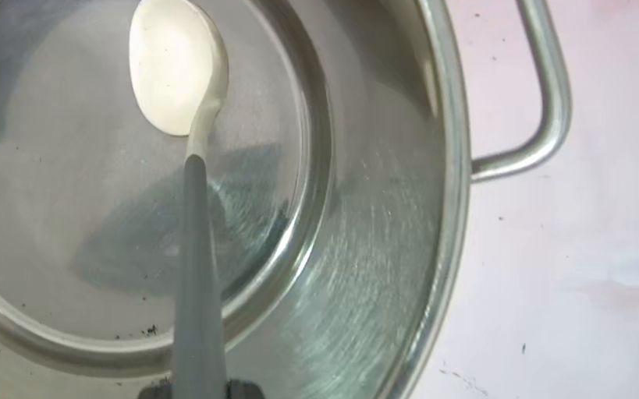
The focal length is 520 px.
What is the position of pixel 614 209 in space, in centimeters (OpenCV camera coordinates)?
(17.3, 0.1, 37.7)

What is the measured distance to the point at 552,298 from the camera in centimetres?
37.4

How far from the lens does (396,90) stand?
0.202 m

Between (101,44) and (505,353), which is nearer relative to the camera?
(101,44)

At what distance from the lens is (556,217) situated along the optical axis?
1.214 ft

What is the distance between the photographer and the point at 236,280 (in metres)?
0.325

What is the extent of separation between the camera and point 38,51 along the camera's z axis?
0.936 feet

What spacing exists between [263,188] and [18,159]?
15.2cm

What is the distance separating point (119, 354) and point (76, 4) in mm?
202

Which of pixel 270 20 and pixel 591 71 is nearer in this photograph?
pixel 270 20

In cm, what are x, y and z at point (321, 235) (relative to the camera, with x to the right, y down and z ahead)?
(-0.2, 1.8, 31.6)

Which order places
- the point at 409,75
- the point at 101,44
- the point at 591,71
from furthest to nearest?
the point at 591,71 → the point at 101,44 → the point at 409,75

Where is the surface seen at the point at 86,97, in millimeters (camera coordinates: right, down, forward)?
(-143, -58, 296)

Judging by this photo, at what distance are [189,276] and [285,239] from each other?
0.216m

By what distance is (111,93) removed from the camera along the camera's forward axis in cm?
30.0

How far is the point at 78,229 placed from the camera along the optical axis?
0.303 m

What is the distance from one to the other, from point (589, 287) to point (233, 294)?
0.713ft

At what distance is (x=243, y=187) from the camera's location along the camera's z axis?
1.054ft

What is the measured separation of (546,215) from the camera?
1.209ft

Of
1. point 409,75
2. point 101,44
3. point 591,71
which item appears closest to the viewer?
point 409,75

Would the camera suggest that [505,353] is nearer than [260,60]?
No

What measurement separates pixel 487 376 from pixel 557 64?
0.243 meters

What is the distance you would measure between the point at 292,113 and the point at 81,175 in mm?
135
